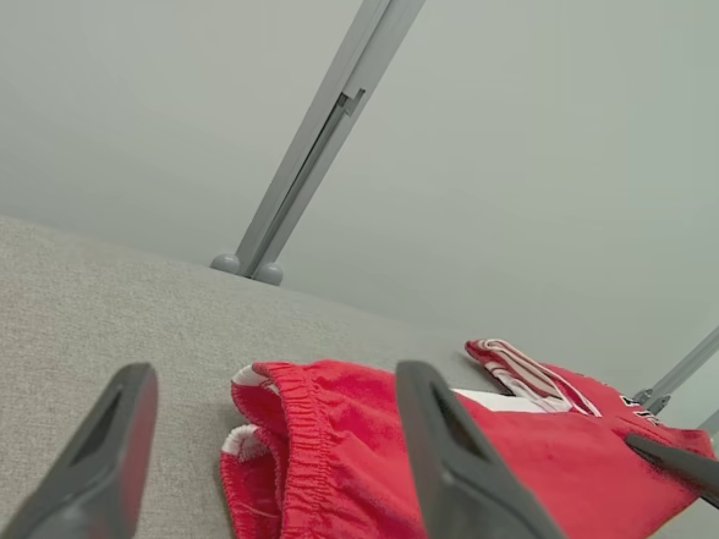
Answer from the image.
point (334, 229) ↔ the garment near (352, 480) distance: 61.3 centimeters
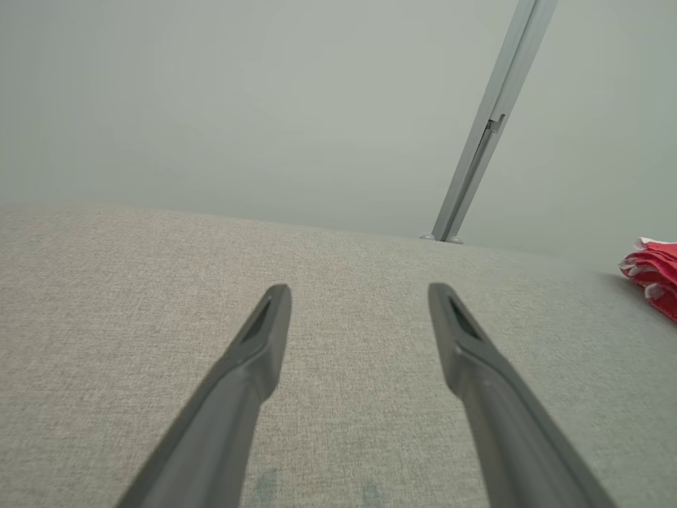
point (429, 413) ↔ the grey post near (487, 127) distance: 59.5 centimeters
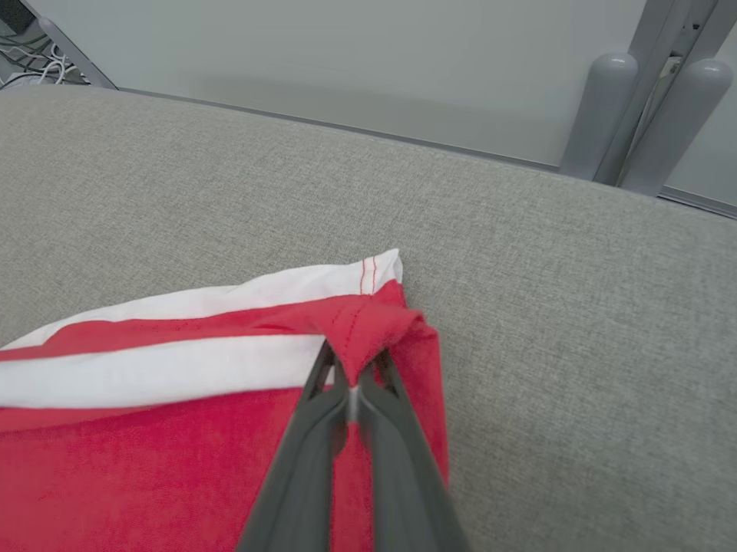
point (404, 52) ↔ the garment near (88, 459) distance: 45.0 centimeters
